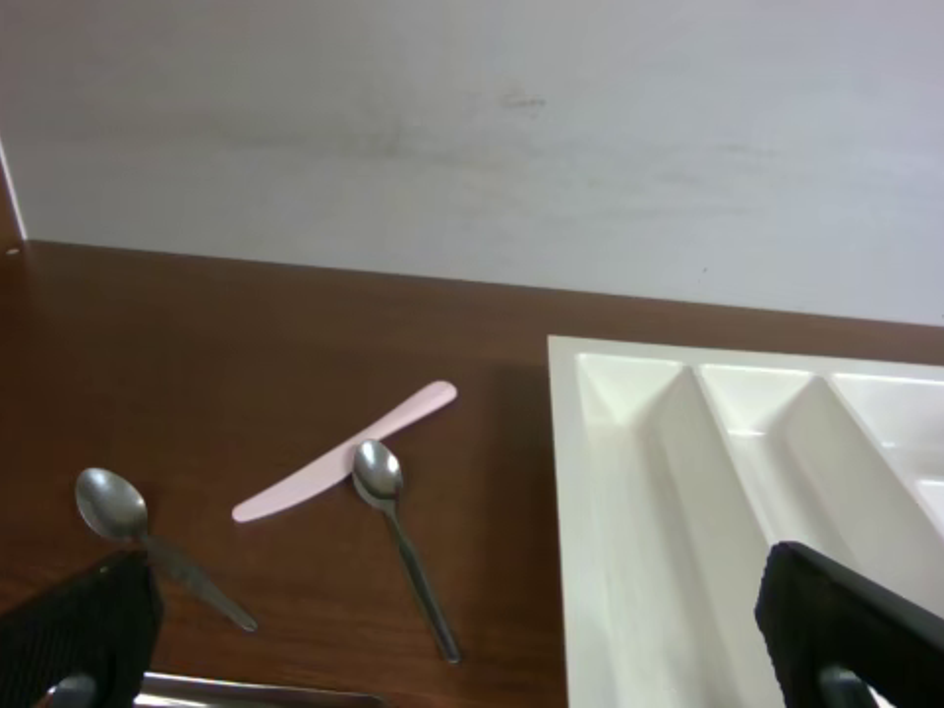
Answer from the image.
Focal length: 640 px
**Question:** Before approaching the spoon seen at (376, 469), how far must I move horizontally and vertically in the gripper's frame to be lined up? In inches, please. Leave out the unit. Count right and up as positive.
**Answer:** (-1.9, -5.4)

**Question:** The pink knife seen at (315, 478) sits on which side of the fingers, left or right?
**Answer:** left

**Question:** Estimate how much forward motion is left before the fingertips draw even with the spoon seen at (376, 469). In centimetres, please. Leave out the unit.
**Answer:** 21.6

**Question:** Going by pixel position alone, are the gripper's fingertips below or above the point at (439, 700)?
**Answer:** above

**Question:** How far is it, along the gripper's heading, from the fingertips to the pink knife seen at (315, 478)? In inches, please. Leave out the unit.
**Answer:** 8.9

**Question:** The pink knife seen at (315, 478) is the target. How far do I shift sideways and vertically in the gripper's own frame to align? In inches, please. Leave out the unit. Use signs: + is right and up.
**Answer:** (-3.3, -6.0)

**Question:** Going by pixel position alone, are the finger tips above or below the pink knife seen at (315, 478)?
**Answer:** below

